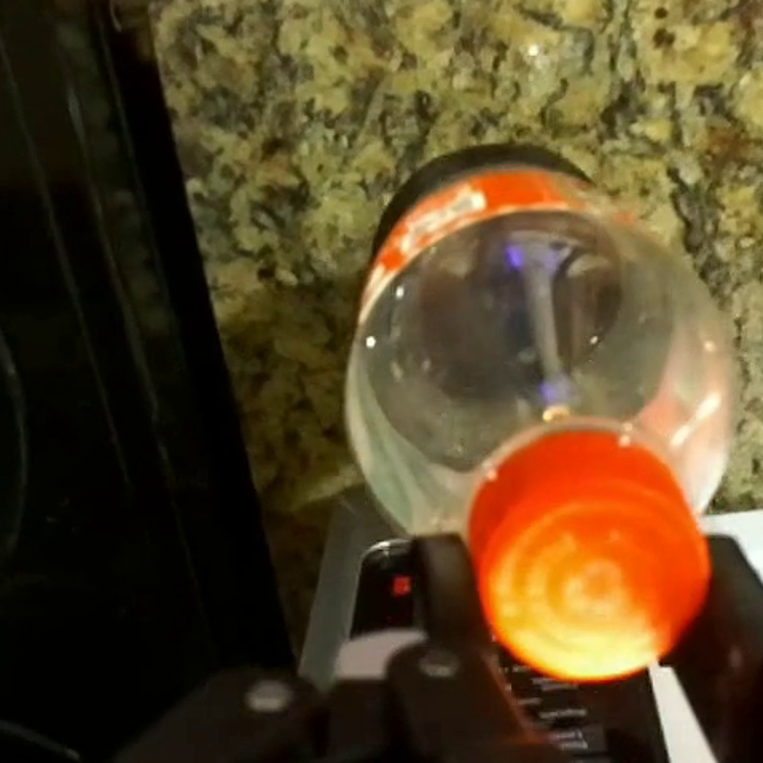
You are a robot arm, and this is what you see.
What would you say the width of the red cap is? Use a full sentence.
The estimated width of the red cap is 2.9 centimeters.
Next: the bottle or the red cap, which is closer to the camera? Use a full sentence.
From the camera's viewpoint, the closer of the bottle and the red cap is the red cap.
